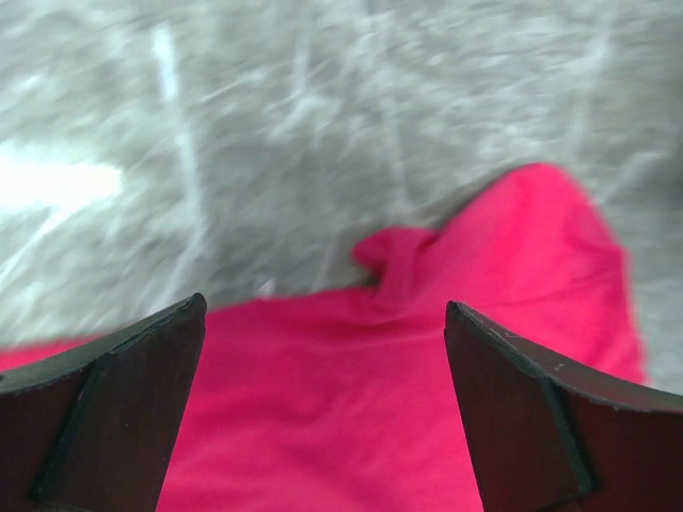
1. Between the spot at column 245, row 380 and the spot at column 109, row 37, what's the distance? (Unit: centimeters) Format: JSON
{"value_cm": 16.5}
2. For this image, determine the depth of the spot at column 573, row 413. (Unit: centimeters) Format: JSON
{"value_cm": 6.6}
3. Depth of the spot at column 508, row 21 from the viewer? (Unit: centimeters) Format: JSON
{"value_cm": 24.7}
